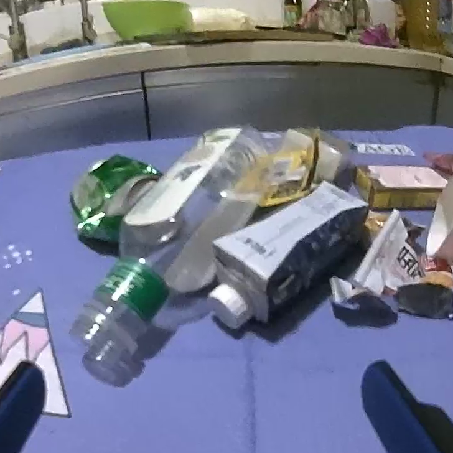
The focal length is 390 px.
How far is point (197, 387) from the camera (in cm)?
20.8
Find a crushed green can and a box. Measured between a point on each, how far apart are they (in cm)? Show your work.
Crushed green can: pixel (114, 183), depth ≈ 31.3 cm
Box: pixel (384, 185), depth ≈ 32.8 cm
Gap in the image plane ≈ 24.5 cm
Depth gap = 32.8 - 31.3 = 1.5 cm
Distance = sqrt(gap in the image plane^2 + depth gap^2) = sqrt(24.5^2 + 1.5^2) = 24.5 cm
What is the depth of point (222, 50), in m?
0.639
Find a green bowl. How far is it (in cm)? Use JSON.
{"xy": [132, 17], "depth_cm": 77.4}
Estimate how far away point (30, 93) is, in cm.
60.0
